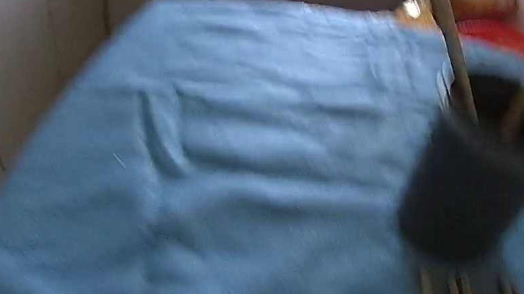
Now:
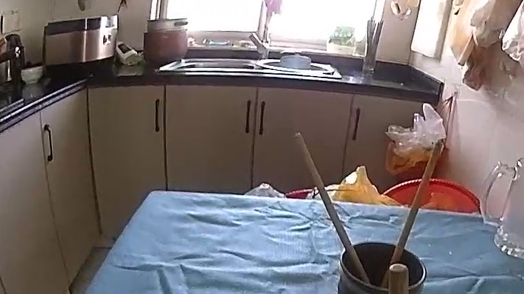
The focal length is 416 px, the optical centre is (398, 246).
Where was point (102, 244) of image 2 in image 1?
hidden
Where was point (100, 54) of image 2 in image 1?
out of view
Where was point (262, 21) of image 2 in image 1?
out of view
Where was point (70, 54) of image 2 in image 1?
out of view
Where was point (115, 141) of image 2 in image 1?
out of view
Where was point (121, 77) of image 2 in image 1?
out of view
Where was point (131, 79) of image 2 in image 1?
out of view
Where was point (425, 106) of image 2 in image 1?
out of view
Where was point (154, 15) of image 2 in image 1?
out of view
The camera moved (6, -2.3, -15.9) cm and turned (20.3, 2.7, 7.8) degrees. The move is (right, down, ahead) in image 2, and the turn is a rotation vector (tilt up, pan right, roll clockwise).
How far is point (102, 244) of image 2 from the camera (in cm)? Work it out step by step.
In image 1: hidden, so can't triangulate
Depth by eye ≈ 152.6 cm
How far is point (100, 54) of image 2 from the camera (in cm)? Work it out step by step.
In image 1: out of view, so can't triangulate
Depth by eye ≈ 117.7 cm
